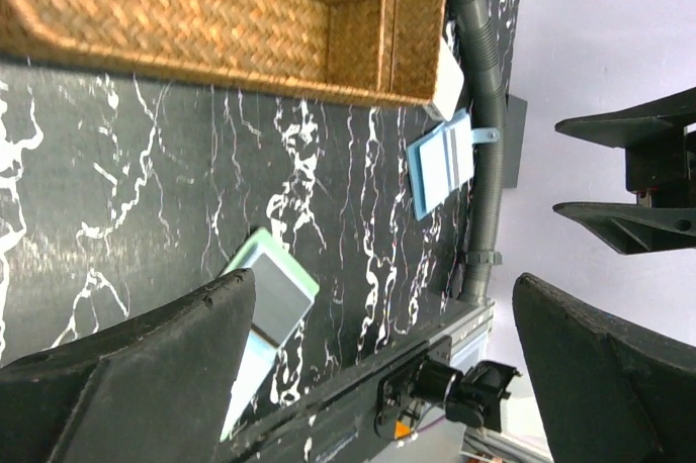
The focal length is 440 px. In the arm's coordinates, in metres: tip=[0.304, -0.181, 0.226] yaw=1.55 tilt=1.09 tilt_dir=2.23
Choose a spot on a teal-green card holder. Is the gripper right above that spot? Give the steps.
Teal-green card holder: pixel (271, 293)
Where the gripper would land: (93, 200)
Error right in the picture ≈ 0.118 m
Error up in the picture ≈ -0.103 m
Picture right, in the arm's axes = (cos(yaw), sin(yaw)) = (cos(1.55), sin(1.55)) = (0.021, 1.000)
Picture up, in the arm's axes = (-sin(yaw), cos(yaw)) = (-1.000, 0.021)
Move = error right × picture right + error up × picture up = 0.118 × (0.021, 1.000) + (-0.103) × (-1.000, 0.021) = (0.105, 0.116) m
New position = tip + move = (0.304, -0.181) + (0.105, 0.116) = (0.409, -0.065) m
Distance to move = √(0.105² + 0.116²) = 0.156 m
Lined up (within 0.02 m)? 0.156 ≥ 0.02, so no
